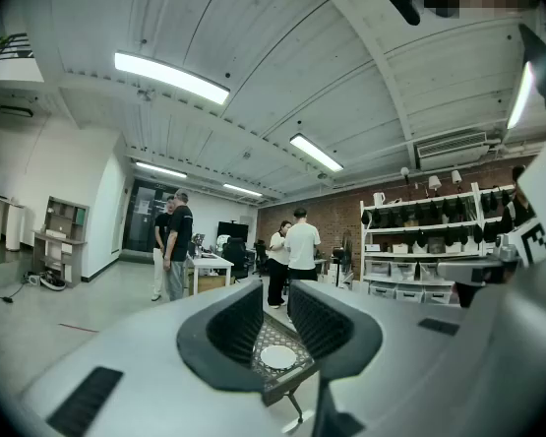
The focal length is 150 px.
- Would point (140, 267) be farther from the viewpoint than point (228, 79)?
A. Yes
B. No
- A
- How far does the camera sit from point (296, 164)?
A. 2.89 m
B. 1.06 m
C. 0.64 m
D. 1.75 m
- A
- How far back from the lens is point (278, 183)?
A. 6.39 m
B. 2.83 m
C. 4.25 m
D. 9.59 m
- C
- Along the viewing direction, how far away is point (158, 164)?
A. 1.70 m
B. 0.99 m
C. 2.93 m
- C
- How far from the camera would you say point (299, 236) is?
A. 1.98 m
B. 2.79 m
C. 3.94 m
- A
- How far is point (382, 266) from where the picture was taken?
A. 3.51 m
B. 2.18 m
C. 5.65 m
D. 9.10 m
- B
